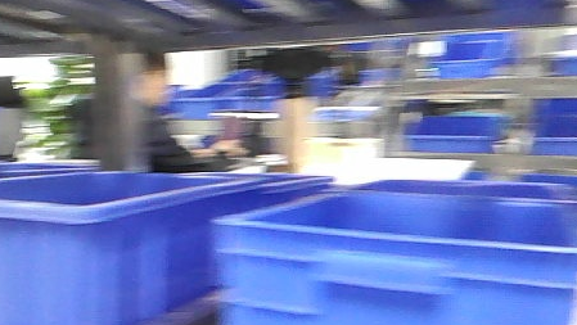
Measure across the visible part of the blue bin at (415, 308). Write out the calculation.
Real size ≈ 27.7 cm
Opposite edges: (226, 294), (568, 320)
Apparent size = √((568 − 226)² + (320 − 294)²) = 343 px
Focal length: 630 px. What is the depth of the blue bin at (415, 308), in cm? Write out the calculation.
Depth = focal length × real size ÷ apparent size = 630 × 27.7 ÷ 343 = 50.9 cm
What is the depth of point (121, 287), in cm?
69.8
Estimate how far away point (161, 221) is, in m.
0.742
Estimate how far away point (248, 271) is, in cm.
57.6
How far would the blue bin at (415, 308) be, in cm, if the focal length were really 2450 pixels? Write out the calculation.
Depth = focal length × real size ÷ apparent size = 2450 × 27.7 ÷ 343 = 197.9 cm
